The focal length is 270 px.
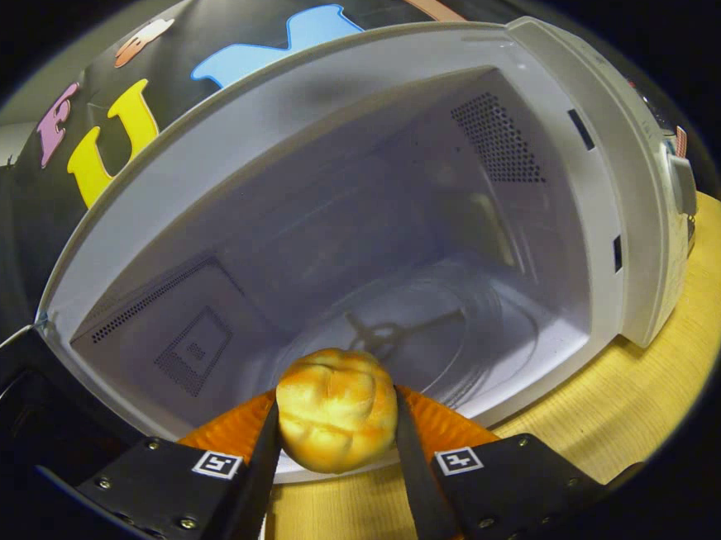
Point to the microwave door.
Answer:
[18,371]

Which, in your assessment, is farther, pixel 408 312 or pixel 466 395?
pixel 408 312

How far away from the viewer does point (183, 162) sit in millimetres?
68

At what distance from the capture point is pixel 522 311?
0.17 m

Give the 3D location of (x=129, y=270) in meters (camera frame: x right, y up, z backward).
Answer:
(-0.094, 0.001, -0.082)

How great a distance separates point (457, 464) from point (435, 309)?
18.2cm

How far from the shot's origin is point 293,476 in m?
0.13

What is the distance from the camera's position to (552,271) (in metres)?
0.14

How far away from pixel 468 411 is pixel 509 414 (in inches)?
1.27

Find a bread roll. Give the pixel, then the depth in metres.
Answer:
(337, 420), 0.094 metres

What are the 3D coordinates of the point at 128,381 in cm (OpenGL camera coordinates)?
(-14.0, -7.7, -10.5)

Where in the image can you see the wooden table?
(629, 404)

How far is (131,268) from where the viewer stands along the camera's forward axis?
0.08 meters

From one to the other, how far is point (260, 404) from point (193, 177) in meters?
0.12

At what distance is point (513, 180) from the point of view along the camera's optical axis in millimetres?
128

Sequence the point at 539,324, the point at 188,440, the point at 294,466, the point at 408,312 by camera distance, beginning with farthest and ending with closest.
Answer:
1. the point at 408,312
2. the point at 539,324
3. the point at 294,466
4. the point at 188,440

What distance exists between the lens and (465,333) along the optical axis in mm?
189

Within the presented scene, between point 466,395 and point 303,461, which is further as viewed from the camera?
point 466,395

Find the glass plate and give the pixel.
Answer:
[447, 330]

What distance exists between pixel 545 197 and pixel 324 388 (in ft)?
0.49

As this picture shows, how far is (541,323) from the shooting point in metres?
0.15
